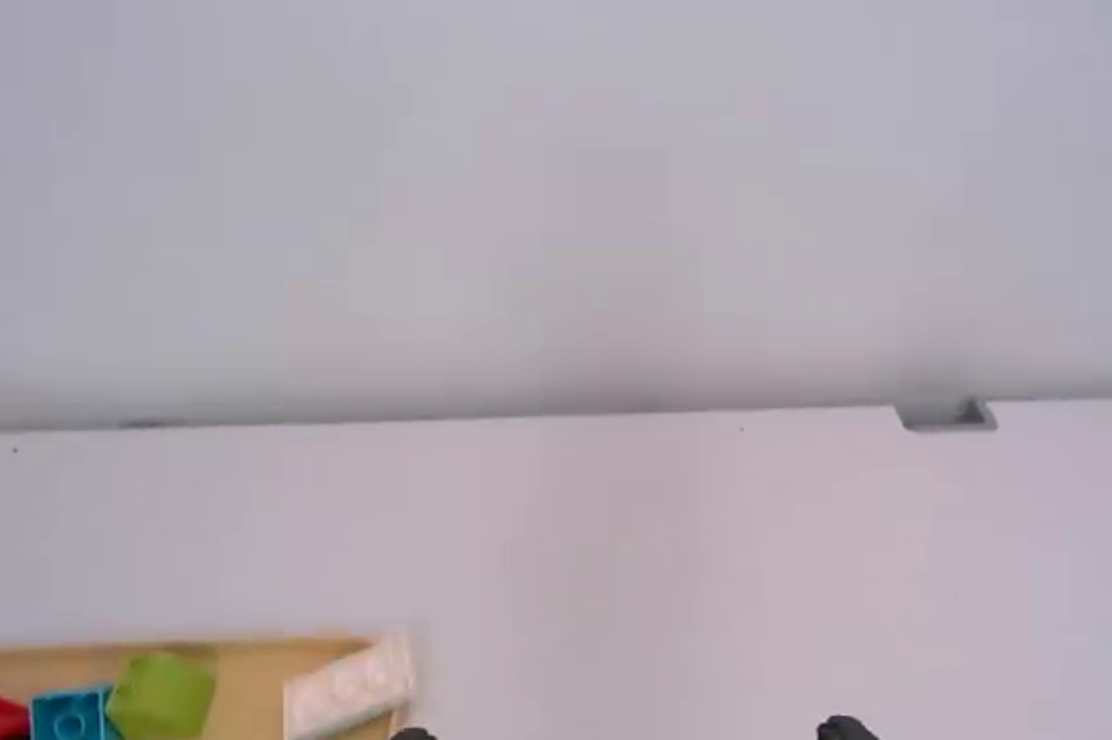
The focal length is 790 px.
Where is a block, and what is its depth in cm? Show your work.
Pixel: (164, 694)
Edge pixels: (160, 652), (160, 738)
Span in pixels = 738 - 652 = 86 px
True span ≈ 4.0 cm
Distance from the camera = focal length · true span / span in pixels = 790 · 4.0 / 86 = 36.7 cm
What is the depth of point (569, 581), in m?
0.447
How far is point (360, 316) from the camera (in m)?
0.521
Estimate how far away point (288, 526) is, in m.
0.476
